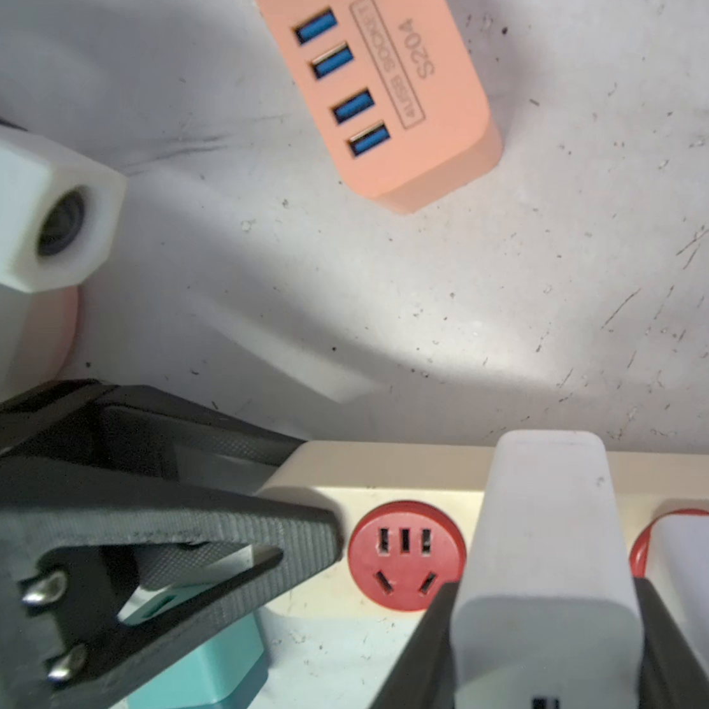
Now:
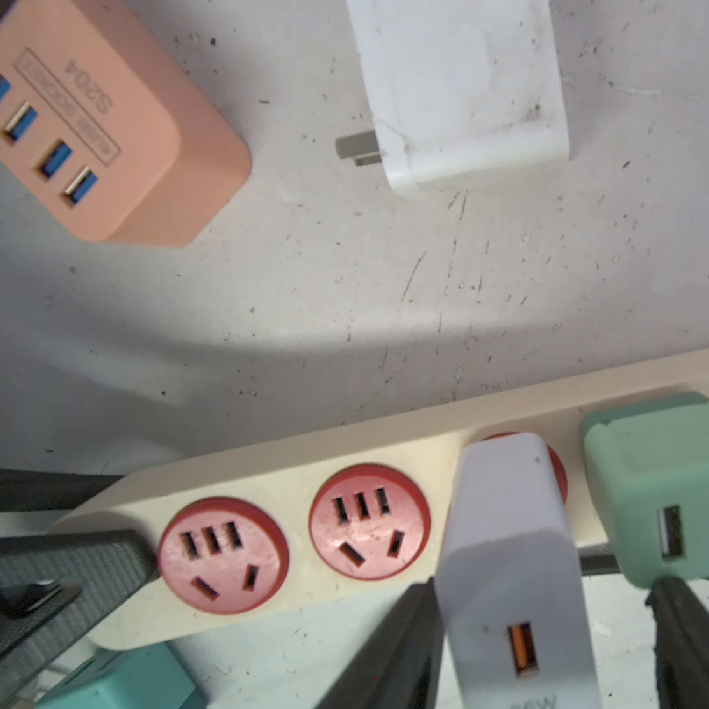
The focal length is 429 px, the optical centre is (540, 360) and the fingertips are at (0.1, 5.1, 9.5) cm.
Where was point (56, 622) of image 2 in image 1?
[249, 586]
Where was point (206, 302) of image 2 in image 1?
[409, 273]
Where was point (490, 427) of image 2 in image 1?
[687, 500]
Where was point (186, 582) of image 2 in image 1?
[368, 572]
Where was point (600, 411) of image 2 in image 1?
out of view
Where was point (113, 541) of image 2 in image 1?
[318, 520]
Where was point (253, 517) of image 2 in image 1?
[449, 530]
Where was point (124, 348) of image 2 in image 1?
[309, 294]
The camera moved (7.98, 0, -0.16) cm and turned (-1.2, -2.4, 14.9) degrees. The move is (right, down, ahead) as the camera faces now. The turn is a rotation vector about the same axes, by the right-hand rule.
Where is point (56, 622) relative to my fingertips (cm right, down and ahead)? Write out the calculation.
In image 1: (249, 586)
Lens distortion: small
Without the rotation = (249, 586) rotated by (1.2, 2.4, -14.9) degrees = (341, 632)
Shift in x = 341 - 56 = 285 px
Pixels from centre = 341 - 540 = -199 px
Depth = (focal length * move right - pixels from centre * move ahead) / shift = (429 * 7.98 - (-199) * (-0.16)) / 285 = (3423.42 - 31.84) / 285 = 3391.58 / 285 = 11.9 cm
Right of the camera ~ -13.5 cm
Down from the camera ~ 6.8 cm
Offset = (right, down, depth) - fingertips = (-13.5, 6.8, 11.9) - (0.1, 5.1, 9.5) = (-13.6, 1.7, 2.4) cm
Between the fingers? no
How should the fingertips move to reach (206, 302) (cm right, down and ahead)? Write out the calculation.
In image 1: (409, 273)
Lens distortion: small
Without the rotation = (409, 273) rotated by (1.2, 2.4, -14.9) degrees = (409, 299)
Shift in x = 409 - 206 = 203 px
Pixels from centre = 409 - 540 = -131 px
Depth = (focal length * move right - pixels from centre * move ahead) / shift = (429 * 7.98 - (-131) * (-0.16)) / 203 = (3423.42 - 20.96) / 203 = 3402.46 / 203 = 16.8 cm
Right of the camera ~ -13.1 cm
Down from the camera ~ -2.1 cm
Offset = (right, down, depth) - fingertips = (-13.1, -2.1, 16.8) - (0.1, 5.1, 9.5) = (-13.2, -7.2, 7.3) cm
Between the fingers? no
